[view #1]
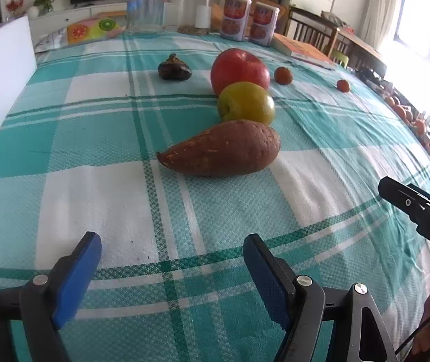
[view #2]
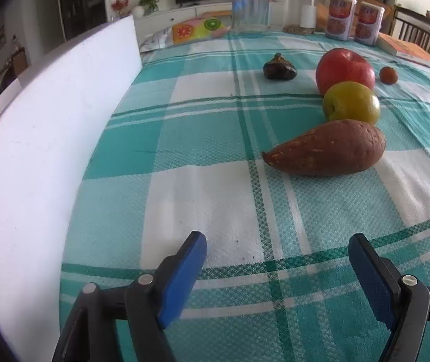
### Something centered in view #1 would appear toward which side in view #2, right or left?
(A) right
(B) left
(A)

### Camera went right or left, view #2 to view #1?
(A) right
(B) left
(A)

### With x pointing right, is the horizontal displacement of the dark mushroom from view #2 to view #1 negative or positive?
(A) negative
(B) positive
(A)

